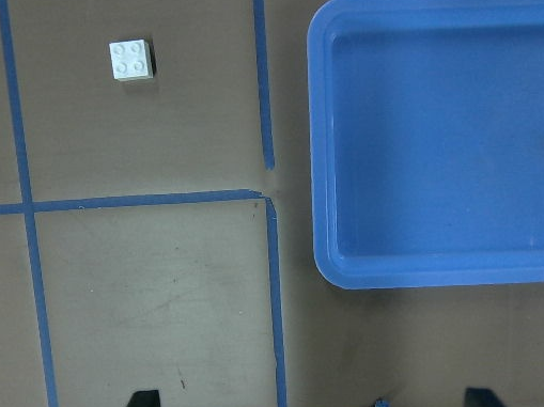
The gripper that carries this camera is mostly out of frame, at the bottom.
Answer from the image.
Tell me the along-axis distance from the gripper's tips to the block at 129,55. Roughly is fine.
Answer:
Estimated 32cm.
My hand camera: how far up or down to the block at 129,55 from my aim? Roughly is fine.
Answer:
Moving 18cm up aligns it.
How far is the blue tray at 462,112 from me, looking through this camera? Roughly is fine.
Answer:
Depth: 48cm.
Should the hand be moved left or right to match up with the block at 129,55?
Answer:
Left, judging by the image.
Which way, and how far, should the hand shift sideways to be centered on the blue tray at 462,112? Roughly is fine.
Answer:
Estimate: 17cm to the right.
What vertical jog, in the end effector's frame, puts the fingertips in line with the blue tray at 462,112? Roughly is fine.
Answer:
About 12cm up.
